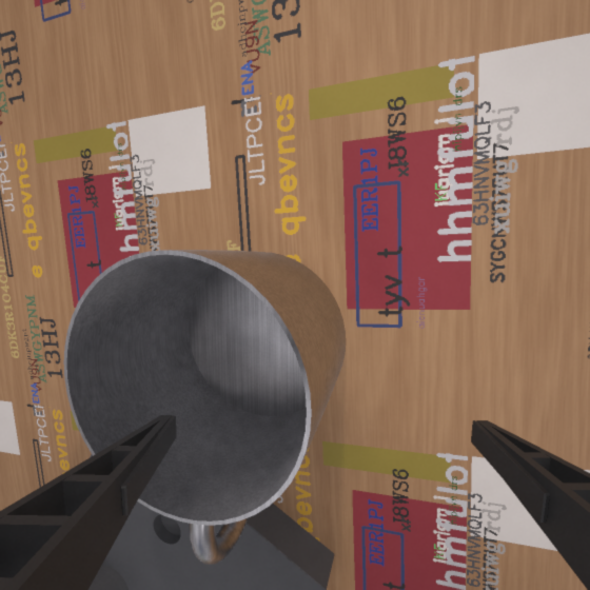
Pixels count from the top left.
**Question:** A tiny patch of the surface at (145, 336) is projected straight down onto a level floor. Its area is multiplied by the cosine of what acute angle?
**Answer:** 88°

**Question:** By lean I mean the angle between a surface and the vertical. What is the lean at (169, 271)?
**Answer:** 2°

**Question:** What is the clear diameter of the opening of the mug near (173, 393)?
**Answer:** 9.5 cm

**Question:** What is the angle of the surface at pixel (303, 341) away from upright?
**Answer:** 1°

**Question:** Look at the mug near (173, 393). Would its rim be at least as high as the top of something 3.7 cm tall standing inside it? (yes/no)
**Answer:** yes

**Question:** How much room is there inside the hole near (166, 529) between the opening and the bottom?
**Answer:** 0.7 cm

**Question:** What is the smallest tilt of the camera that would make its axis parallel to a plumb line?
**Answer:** 19°

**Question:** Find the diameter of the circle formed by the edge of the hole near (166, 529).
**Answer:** 1.9 cm

